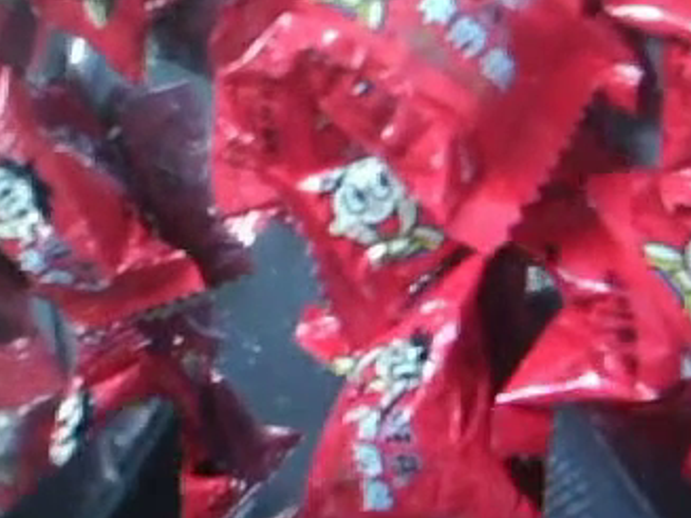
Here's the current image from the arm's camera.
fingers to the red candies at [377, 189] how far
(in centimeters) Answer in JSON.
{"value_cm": 3.5}
